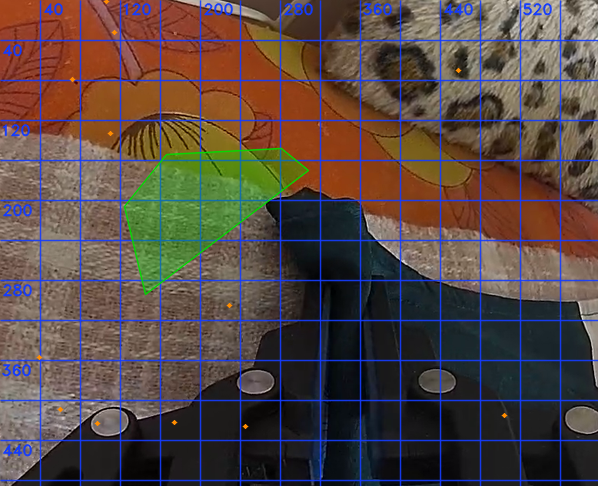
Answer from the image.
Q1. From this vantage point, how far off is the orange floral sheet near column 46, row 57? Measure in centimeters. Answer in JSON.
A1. {"result_cm": 13.0}

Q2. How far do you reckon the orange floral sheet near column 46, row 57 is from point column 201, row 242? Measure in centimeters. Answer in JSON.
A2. {"result_cm": 8.1}

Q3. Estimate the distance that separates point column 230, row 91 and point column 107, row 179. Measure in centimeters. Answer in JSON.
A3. {"result_cm": 5.9}

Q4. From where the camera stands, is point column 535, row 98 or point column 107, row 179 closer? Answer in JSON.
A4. {"result": "point column 107, row 179"}

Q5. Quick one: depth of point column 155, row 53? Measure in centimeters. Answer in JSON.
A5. {"result_cm": 15.2}

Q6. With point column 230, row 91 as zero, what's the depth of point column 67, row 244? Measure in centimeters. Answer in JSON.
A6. {"result_cm": -5.0}

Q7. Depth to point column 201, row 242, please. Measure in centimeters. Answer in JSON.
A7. {"result_cm": 12.6}

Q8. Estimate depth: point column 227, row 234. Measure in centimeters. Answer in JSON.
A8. {"result_cm": 13.0}

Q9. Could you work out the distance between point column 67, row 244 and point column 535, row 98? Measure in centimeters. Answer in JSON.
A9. {"result_cm": 18.8}

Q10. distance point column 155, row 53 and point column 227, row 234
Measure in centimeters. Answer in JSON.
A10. {"result_cm": 7.3}

